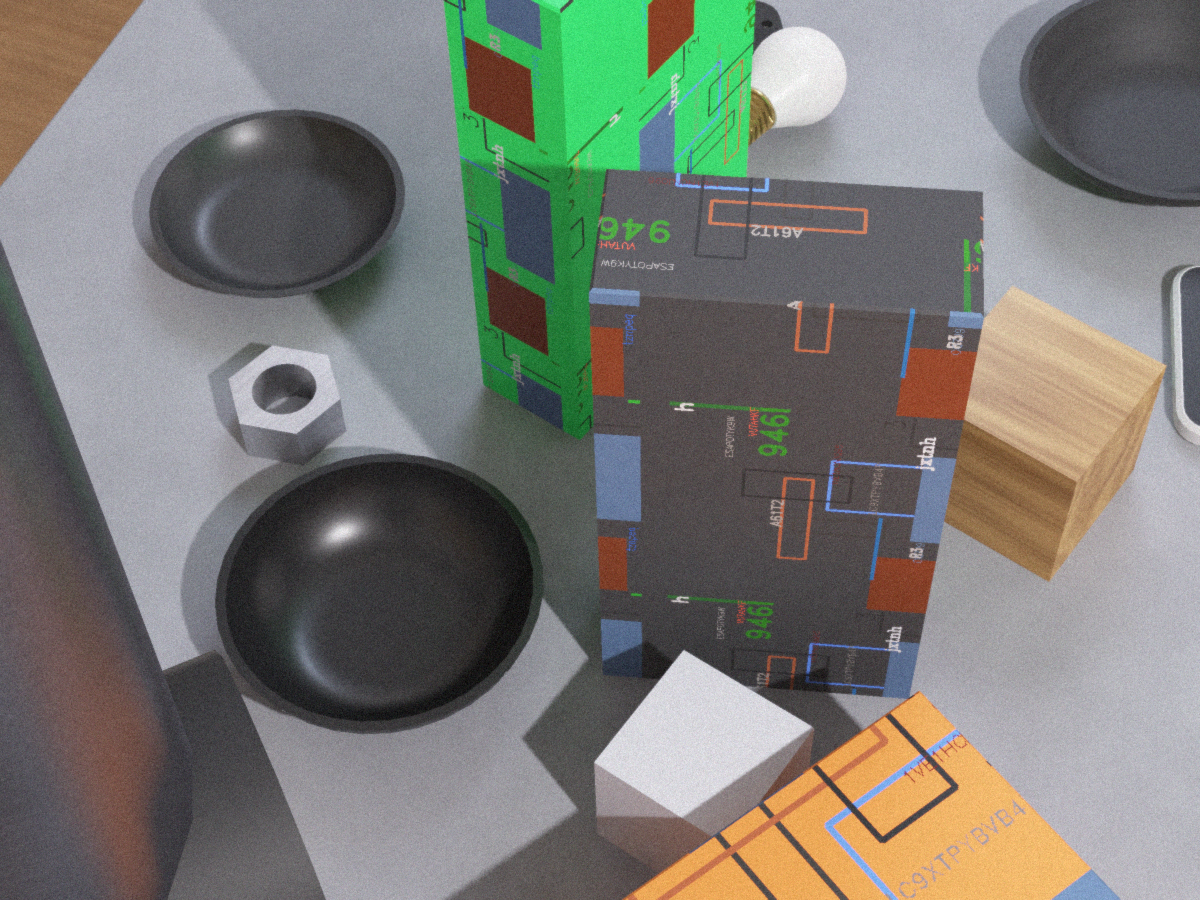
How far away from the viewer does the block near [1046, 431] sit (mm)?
605 millimeters.

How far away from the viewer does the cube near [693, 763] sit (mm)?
556 millimeters.

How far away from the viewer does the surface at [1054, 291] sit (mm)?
705 millimeters.

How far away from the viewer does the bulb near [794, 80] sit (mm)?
726 millimeters.

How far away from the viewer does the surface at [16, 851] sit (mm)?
332 millimeters.

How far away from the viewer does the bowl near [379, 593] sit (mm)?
634 millimeters.

